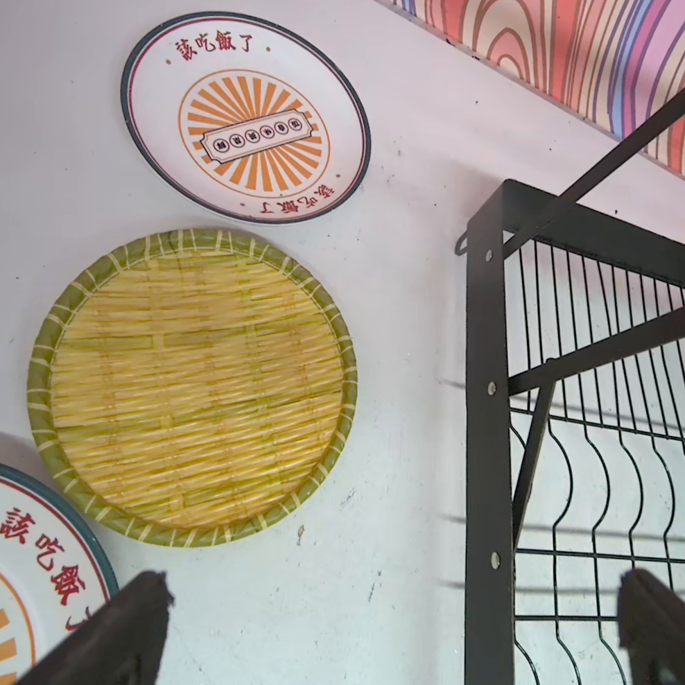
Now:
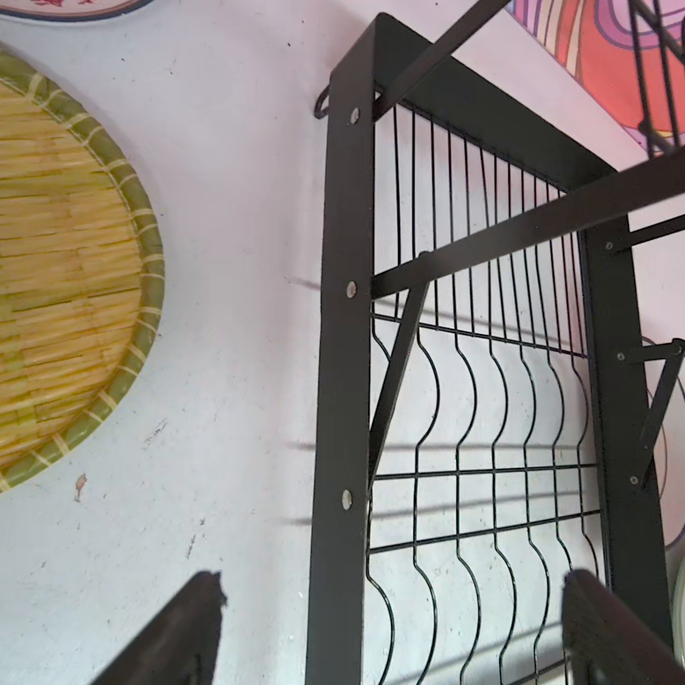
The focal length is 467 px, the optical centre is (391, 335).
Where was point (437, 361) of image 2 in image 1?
[569, 450]
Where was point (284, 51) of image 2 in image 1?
[432, 210]
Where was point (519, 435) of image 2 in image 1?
[658, 526]
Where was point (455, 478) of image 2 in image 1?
[593, 561]
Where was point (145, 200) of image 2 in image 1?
[346, 329]
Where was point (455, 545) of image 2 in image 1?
[597, 628]
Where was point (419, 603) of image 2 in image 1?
[564, 683]
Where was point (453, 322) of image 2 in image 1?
[581, 414]
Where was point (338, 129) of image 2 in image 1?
[475, 264]
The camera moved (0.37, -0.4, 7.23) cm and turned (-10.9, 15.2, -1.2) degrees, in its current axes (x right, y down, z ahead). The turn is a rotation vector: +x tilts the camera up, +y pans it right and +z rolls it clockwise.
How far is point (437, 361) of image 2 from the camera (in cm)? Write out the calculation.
In image 1: (569, 450)
Lens distortion: small, but non-square pixels can throw off triangulation
Estimated depth ≈ 33.2 cm
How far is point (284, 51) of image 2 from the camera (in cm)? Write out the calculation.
In image 1: (432, 210)
Lens distortion: small, but non-square pixels can throw off triangulation
Estimated depth ≈ 30.4 cm
